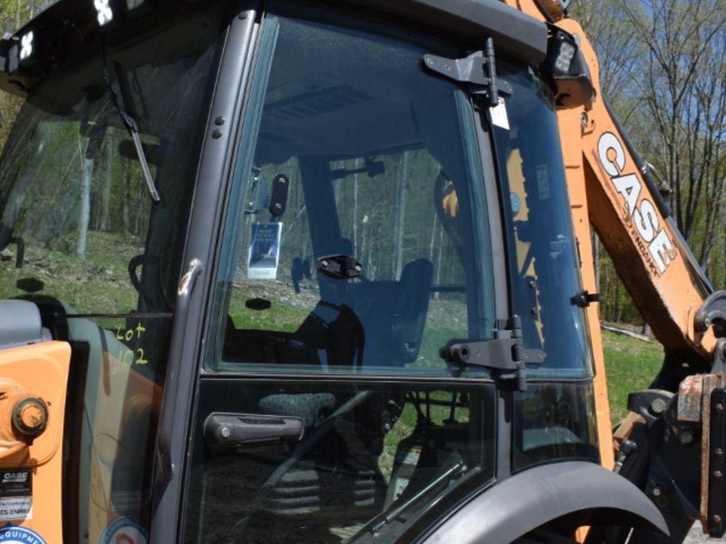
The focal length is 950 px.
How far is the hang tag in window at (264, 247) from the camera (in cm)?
232.2
